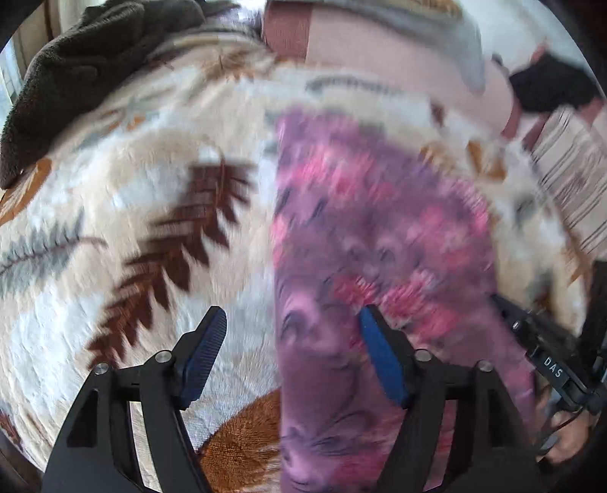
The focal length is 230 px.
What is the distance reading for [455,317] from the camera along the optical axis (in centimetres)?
11.5

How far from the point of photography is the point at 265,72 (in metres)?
0.271

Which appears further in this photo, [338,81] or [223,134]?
[338,81]

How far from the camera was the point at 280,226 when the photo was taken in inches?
4.94

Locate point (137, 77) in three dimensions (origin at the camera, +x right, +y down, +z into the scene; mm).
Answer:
(-238, -249, 205)

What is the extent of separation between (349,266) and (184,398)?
92mm

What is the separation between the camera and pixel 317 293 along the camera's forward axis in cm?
10.4

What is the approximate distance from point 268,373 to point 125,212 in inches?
5.46

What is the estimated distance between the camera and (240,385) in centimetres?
10.5

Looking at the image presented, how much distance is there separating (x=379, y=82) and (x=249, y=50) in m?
0.242

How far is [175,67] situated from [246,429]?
0.408 m

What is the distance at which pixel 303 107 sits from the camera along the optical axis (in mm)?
239

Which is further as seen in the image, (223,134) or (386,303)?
(223,134)

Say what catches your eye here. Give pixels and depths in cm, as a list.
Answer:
- purple floral-print cloth garment (380, 235): 12.8 cm

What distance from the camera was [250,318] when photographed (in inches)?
4.90

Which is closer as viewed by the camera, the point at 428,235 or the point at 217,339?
the point at 217,339

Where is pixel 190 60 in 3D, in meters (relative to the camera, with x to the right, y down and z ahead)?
(-0.162, -0.275, 0.232)

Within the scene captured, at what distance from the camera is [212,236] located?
14.1cm
